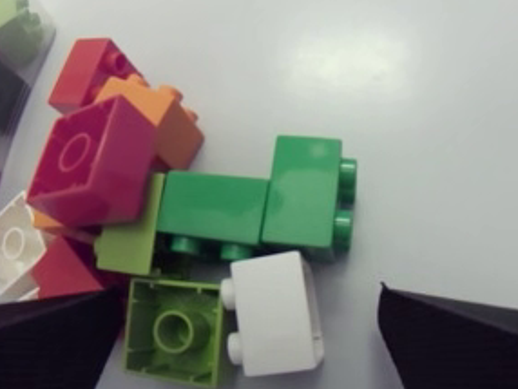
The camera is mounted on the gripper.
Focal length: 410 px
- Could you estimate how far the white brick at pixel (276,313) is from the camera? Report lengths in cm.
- It's about 10.3 cm away.
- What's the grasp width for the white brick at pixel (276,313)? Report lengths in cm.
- That'd be about 2.1 cm.
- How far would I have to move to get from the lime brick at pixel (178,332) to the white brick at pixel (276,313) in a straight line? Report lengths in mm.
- Around 39 mm.
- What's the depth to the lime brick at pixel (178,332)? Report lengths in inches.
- The camera is 4.9 in from the lime brick at pixel (178,332).
